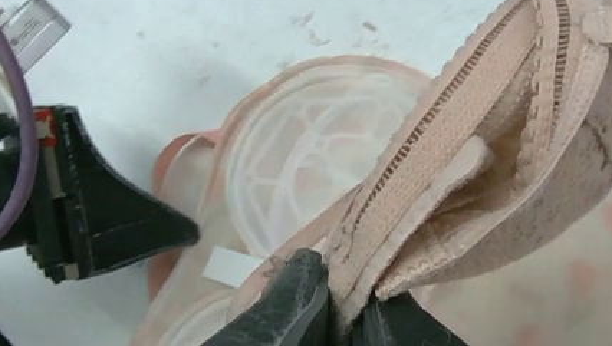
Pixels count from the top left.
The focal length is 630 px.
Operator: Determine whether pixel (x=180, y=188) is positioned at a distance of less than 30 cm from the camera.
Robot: No.
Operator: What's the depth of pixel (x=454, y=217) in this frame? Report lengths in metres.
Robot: 0.111
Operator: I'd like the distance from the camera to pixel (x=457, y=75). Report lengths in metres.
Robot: 0.114
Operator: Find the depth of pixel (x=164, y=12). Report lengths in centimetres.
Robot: 52.7
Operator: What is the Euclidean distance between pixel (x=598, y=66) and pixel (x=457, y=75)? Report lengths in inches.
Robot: 1.0
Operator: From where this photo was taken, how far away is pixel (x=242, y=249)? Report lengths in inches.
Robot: 17.3
